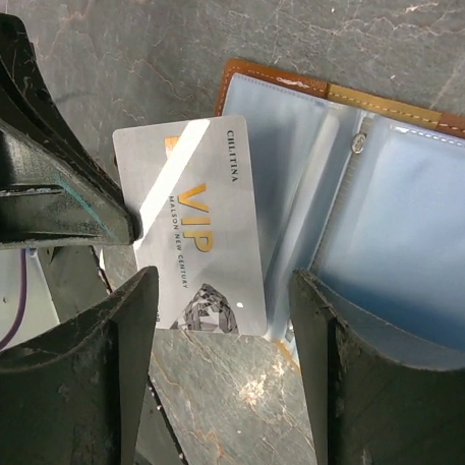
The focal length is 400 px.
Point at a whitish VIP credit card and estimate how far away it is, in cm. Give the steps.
Pixel: (185, 174)
Edges: (178, 122), (203, 330)
Size in the image = sqrt((203 - 178)^2 + (330 - 122)^2) = 209 px
Actual size ≈ 8.4 cm
Distance from the camera = focal length * actual size / size in the image = 400 * 8.4 / 209 = 16.1 cm
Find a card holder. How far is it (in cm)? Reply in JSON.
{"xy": [423, 223], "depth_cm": 11.4}
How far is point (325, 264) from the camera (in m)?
0.145
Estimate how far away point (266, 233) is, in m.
0.159
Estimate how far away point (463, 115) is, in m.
0.109
